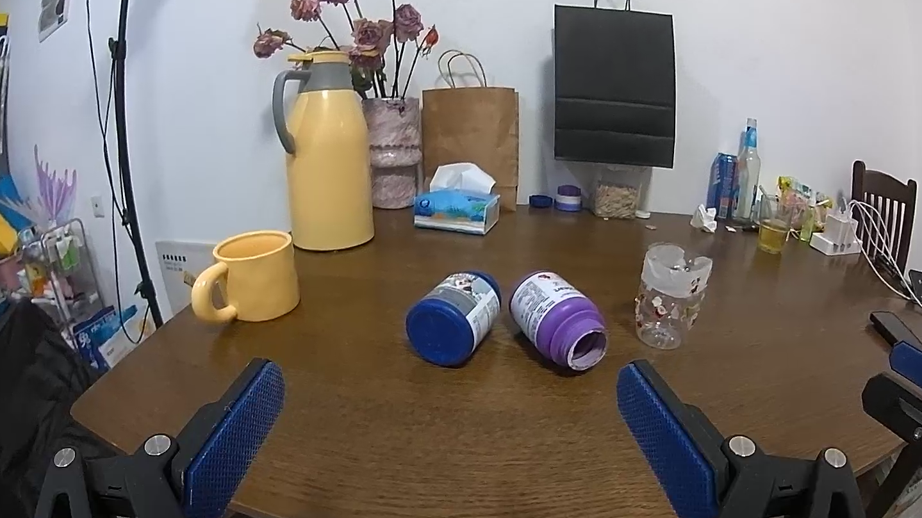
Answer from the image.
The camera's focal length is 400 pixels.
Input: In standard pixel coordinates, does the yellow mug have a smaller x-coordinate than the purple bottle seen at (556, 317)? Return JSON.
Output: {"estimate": "yes"}
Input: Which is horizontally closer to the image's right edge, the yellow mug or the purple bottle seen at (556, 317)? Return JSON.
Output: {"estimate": "the purple bottle"}
